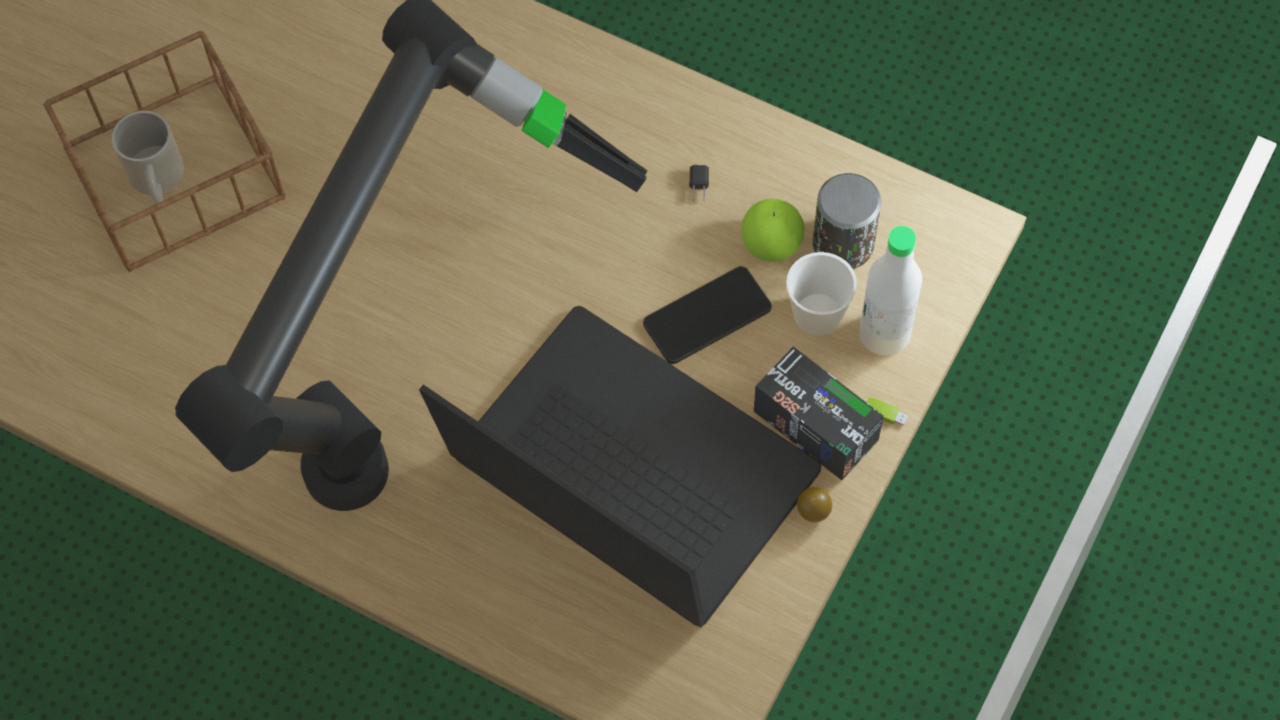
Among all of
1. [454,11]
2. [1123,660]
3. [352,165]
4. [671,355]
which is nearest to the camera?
[352,165]

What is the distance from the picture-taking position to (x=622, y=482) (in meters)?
2.559

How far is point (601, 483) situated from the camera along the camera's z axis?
2.559m

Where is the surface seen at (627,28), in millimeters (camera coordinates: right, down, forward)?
(-22, -576, 3926)

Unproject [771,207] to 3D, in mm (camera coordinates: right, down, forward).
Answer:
(154, -179, 2647)

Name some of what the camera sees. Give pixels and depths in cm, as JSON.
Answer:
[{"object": "mug", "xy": [148, 153], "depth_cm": 276.7}, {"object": "phone", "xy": [707, 314], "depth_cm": 265.4}]

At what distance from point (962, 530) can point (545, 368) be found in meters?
1.109

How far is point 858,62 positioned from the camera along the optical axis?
3.888m

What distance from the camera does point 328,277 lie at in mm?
2370

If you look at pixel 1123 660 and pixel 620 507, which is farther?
pixel 1123 660

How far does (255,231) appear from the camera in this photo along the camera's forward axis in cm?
272.2

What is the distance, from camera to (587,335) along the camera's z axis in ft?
8.664

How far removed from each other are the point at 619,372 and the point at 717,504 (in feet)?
0.654

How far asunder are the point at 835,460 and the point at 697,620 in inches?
9.59

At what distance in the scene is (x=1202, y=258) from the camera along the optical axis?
91.07 inches

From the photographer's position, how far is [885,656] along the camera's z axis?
3427 millimetres

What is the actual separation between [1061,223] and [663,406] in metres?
1.357

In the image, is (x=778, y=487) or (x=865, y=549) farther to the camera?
(x=865, y=549)
